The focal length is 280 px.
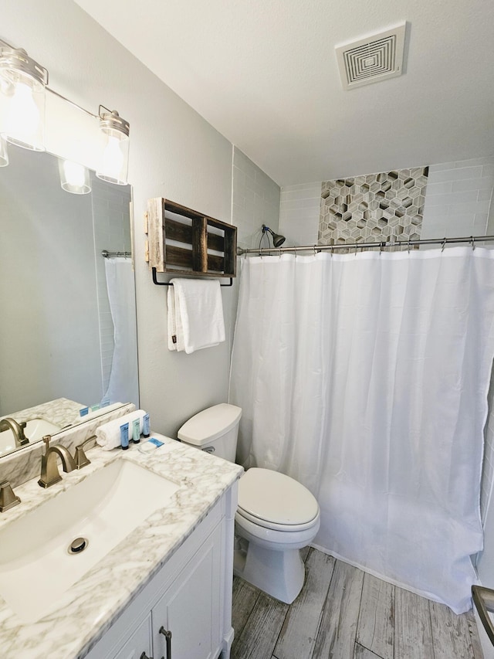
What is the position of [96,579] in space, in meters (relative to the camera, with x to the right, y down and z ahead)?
(-0.32, 0.53, 0.58)

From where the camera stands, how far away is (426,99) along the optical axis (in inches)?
48.8

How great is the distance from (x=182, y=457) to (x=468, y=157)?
2354mm

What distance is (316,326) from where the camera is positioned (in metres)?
1.64

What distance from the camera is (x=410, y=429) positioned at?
4.90ft

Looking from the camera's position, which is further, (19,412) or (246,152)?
(246,152)

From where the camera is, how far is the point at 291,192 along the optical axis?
90.6 inches

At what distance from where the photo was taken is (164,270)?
1.18 metres

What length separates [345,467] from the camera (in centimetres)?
166

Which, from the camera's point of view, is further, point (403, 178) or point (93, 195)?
point (403, 178)

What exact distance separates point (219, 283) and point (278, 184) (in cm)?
119

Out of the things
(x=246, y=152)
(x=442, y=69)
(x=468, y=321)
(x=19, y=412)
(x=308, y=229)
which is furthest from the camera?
(x=308, y=229)

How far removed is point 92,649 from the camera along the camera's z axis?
506 millimetres

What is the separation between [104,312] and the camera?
107 centimetres

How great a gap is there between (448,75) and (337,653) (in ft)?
7.98

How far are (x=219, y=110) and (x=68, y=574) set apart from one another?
6.13 feet

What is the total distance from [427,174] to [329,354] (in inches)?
55.6

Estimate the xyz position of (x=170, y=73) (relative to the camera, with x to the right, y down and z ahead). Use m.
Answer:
(-0.32, -1.07, 1.15)

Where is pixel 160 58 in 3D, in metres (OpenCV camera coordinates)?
(-0.34, -1.07, 1.08)

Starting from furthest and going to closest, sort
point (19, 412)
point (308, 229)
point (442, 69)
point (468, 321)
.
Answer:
1. point (308, 229)
2. point (468, 321)
3. point (442, 69)
4. point (19, 412)

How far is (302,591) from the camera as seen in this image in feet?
4.66

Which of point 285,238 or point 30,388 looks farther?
point 285,238

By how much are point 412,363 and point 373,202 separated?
125 centimetres
